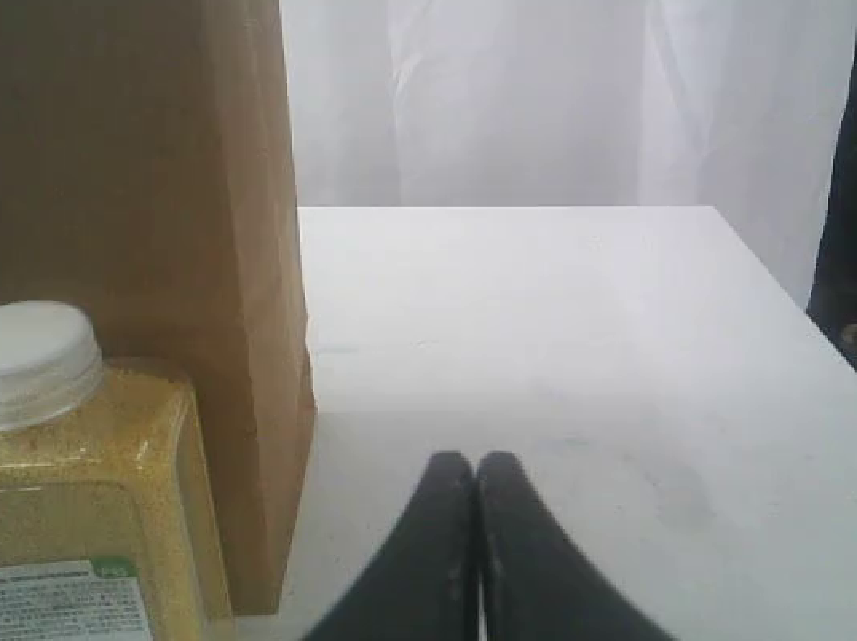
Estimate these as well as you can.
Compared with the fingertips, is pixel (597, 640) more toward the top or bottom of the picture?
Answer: Bottom.
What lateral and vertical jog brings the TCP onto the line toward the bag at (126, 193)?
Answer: 10.2 centimeters to the left, 2.1 centimeters up.
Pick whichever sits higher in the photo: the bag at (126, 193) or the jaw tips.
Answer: The bag at (126, 193).
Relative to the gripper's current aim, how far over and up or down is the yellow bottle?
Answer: 11.5 centimeters to the left, 7.5 centimeters down.
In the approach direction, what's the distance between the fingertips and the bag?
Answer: 13.8 centimeters.
